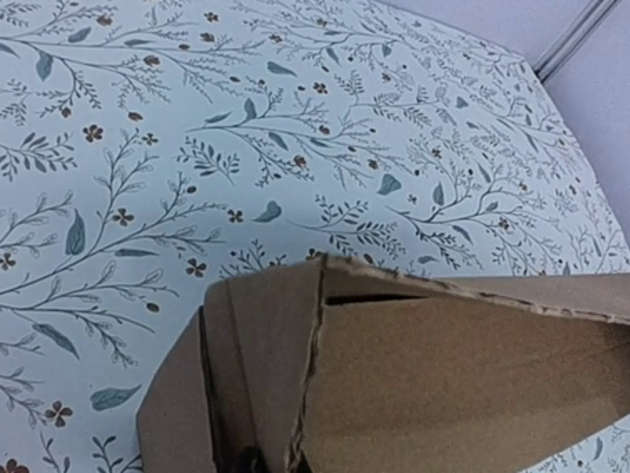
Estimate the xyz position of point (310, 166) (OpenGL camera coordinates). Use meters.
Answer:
(-0.004, 0.060, -0.404)

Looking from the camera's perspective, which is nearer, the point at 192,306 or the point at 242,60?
the point at 192,306

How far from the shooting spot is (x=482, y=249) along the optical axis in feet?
1.473

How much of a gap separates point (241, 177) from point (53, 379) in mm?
208

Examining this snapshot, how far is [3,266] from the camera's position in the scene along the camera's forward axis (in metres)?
0.252

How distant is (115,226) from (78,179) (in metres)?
0.047

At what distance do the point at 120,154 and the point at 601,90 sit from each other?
79.2cm

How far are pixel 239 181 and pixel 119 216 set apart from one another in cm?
10.1

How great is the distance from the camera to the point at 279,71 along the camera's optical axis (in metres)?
0.455

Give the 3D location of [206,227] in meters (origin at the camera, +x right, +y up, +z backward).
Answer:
(-0.078, 0.006, -0.332)

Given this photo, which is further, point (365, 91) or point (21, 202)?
point (365, 91)

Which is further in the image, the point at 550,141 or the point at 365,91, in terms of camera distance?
the point at 550,141

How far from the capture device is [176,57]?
406 mm

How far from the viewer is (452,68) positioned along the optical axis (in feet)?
2.046

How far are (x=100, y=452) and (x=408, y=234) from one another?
0.301 meters

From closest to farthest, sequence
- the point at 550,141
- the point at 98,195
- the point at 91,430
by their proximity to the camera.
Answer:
the point at 91,430, the point at 98,195, the point at 550,141

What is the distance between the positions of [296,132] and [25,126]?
23.3 centimetres

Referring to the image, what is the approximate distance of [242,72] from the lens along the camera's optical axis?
432 millimetres

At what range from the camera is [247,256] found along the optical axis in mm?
334

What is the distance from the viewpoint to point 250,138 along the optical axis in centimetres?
39.1

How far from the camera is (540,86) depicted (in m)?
0.758

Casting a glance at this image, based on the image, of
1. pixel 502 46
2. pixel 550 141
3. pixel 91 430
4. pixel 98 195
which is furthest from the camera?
pixel 502 46

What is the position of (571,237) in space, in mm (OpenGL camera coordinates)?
(327, -2, -542)
